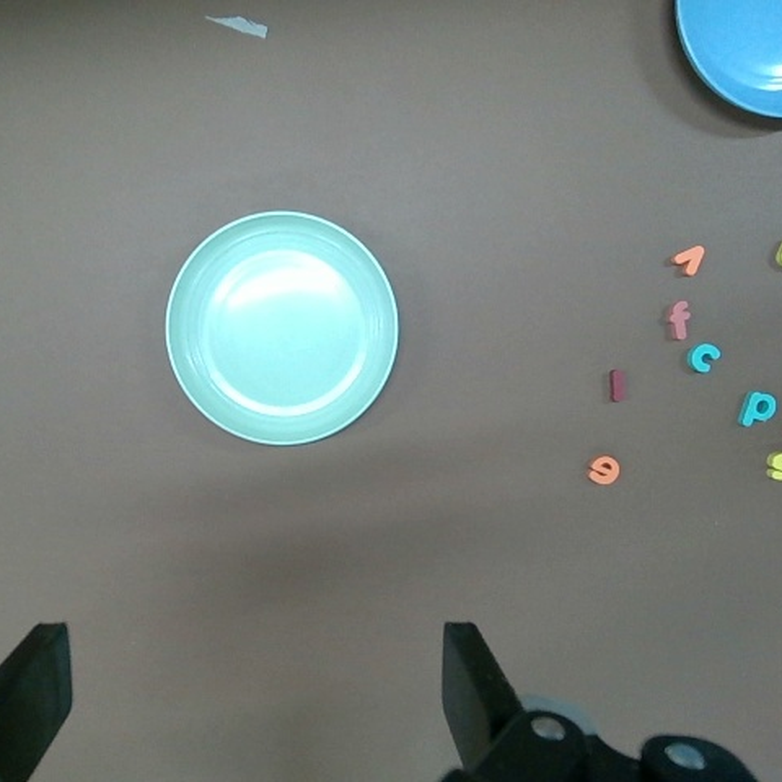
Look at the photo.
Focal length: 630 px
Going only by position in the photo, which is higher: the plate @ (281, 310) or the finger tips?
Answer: The plate @ (281, 310).
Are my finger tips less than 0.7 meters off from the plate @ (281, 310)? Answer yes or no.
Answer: Yes.
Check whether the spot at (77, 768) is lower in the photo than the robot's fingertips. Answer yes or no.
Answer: Yes.
